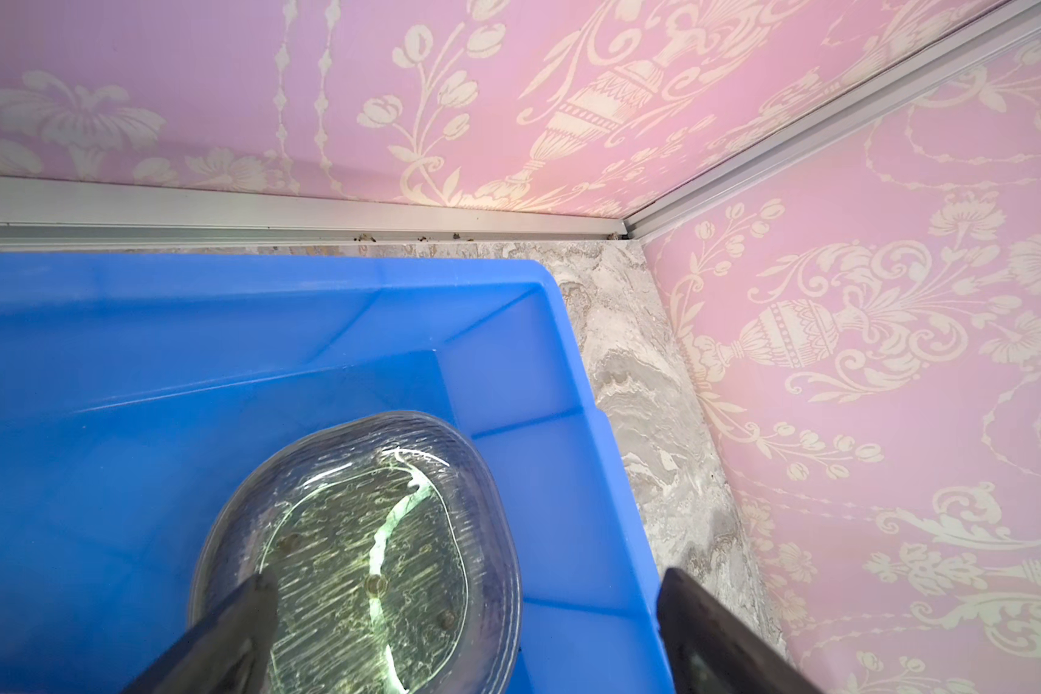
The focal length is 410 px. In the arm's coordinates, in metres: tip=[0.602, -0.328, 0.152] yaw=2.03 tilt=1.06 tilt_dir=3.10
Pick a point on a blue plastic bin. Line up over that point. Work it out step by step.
Blue plastic bin: at (101, 386)
Where the gripper would land: (292, 569)
Offset right in the picture ≈ -0.079 m
Offset up in the picture ≈ 0.056 m
Picture right, in the arm's axes = (cos(yaw), sin(yaw)) = (cos(2.03), sin(2.03)) = (-0.443, 0.896)
Picture up, in the arm's axes = (-sin(yaw), cos(yaw)) = (-0.896, -0.443)
Move = offset right × picture right + offset up × picture up = -0.079 × (-0.443, 0.896) + 0.056 × (-0.896, -0.443) = (-0.015, -0.096) m
Goal = tip + move = (0.602, -0.328) + (-0.015, -0.096) = (0.587, -0.424) m
Length of the move = √((-0.015)² + (-0.096)²) = 0.097 m
Lined up to begin with (within 0.02 m)? 0.097 ≥ 0.02, so no
